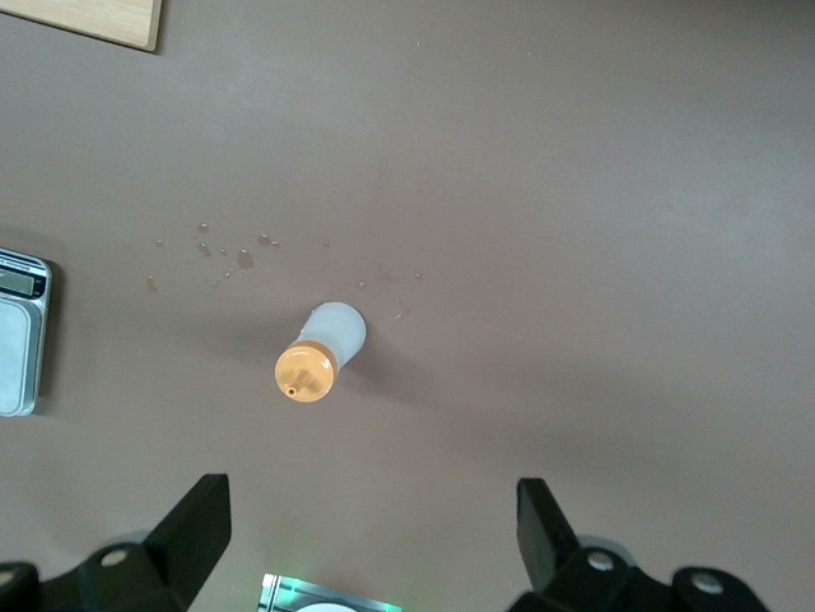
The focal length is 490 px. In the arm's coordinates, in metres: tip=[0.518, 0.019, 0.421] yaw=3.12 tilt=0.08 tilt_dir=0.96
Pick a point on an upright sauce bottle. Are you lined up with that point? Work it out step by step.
Upright sauce bottle: at (318, 351)
Where the gripper would land: (414, 292)
Offset right in the image: about -0.080 m
Offset up in the image: about -0.028 m
Image right, in the arm's axes = (cos(yaw), sin(yaw)) = (cos(3.12), sin(3.12)) = (-1.000, 0.022)
Image up, in the arm's axes = (-sin(yaw), cos(yaw)) = (-0.022, -1.000)
Move = offset right * image right + offset up * image up = -0.080 * (-1.000, 0.022) + (-0.028) * (-0.022, -1.000) = (0.081, 0.026) m
Target = tip + move = (0.518, 0.019) + (0.081, 0.026) = (0.599, 0.045) m
Length of the move = sqrt(0.081^2 + 0.026^2) = 0.085 m
Lined up (within 0.02 m)? 0.085 >= 0.02, so no
